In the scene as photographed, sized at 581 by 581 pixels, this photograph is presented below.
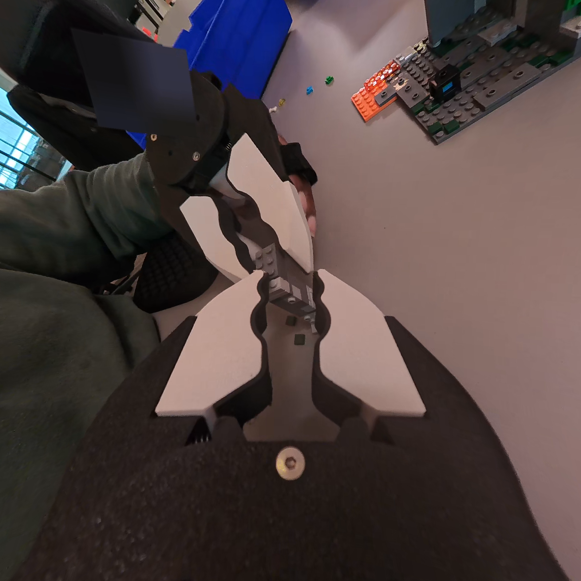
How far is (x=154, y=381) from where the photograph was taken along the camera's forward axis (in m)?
0.07

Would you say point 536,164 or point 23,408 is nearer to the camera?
point 536,164

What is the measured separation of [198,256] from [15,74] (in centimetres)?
20.7

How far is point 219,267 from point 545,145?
0.22 metres

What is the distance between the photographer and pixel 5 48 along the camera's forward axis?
96 millimetres

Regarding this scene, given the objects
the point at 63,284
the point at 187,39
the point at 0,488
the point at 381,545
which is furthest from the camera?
the point at 187,39

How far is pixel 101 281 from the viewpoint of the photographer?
39.7 cm

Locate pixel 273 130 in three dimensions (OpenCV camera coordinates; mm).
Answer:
(-11, -97, 150)

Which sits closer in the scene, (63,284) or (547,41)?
(547,41)

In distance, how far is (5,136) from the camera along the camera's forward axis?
3.99 m

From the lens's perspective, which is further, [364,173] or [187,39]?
[187,39]

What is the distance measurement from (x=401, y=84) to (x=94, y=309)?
1.327ft

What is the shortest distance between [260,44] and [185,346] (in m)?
0.49

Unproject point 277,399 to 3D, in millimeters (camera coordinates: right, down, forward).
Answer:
(-10, 85, 193)

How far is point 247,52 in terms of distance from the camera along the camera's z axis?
363 mm

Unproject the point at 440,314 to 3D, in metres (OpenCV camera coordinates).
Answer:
(0.091, 0.014, 0.150)

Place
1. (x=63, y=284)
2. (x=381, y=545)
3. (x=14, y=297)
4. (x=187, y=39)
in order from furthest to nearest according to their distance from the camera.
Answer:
(x=187, y=39)
(x=63, y=284)
(x=14, y=297)
(x=381, y=545)

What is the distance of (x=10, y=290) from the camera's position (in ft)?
0.86

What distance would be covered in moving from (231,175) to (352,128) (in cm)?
16.7

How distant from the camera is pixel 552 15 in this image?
15.5 cm

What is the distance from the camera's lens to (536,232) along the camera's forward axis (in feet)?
0.45

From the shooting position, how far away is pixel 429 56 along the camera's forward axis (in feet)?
0.73

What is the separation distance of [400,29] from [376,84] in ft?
0.27
